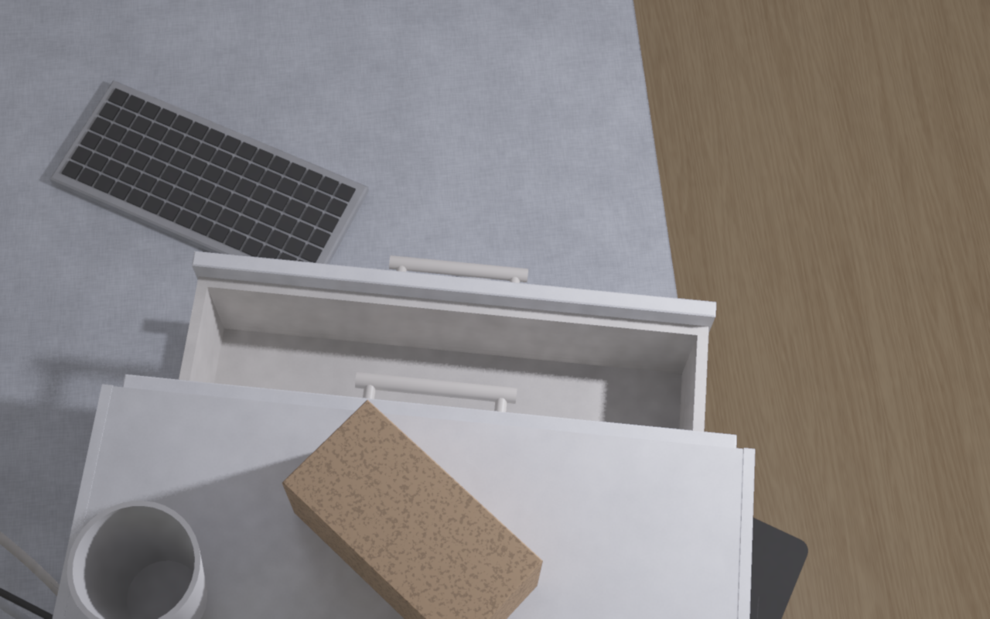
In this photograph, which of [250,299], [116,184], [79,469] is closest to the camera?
[250,299]

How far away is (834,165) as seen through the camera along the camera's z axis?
2550 millimetres

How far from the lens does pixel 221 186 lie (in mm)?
1514

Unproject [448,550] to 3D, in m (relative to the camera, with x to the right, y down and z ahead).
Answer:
(-0.026, 0.136, 0.830)

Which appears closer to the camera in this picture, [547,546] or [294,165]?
[547,546]

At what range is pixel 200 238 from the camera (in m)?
1.490

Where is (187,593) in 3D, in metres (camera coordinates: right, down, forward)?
(-0.166, 0.154, 0.796)

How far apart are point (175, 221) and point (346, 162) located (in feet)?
0.615

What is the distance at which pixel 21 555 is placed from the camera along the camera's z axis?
127.3 cm

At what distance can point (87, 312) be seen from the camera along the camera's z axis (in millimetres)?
1472

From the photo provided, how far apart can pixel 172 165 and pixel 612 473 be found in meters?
0.767

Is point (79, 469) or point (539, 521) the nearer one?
point (539, 521)

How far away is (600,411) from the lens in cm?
118.4

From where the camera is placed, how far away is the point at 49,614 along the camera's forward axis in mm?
1230

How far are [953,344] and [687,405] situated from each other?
1427 mm

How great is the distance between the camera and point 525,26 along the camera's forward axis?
161.1 centimetres

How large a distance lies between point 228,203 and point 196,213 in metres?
0.034
